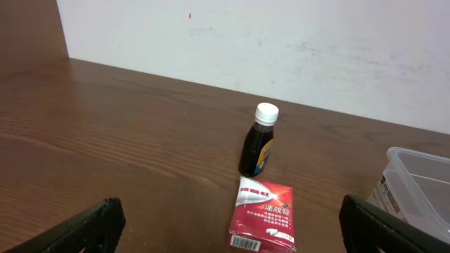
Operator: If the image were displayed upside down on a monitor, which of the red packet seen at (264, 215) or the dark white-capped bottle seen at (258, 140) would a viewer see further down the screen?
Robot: the dark white-capped bottle
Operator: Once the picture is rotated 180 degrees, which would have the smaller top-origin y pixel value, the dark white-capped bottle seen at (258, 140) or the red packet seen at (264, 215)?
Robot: the red packet
